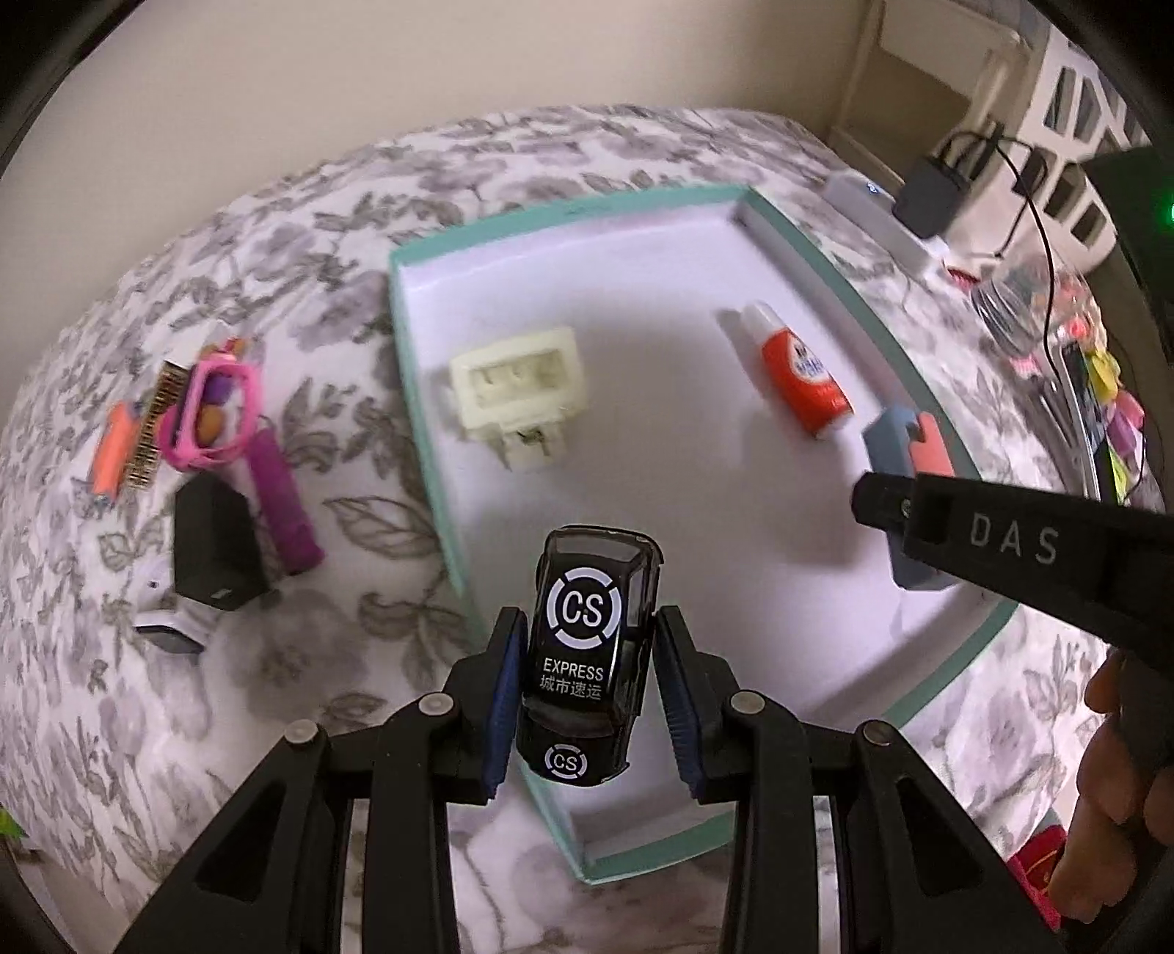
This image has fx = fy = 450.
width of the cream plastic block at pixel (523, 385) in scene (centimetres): 5
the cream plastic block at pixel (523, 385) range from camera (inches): 7
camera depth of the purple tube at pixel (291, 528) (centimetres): 17
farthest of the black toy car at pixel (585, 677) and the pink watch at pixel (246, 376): pink watch
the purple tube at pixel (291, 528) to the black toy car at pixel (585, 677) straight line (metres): 0.15
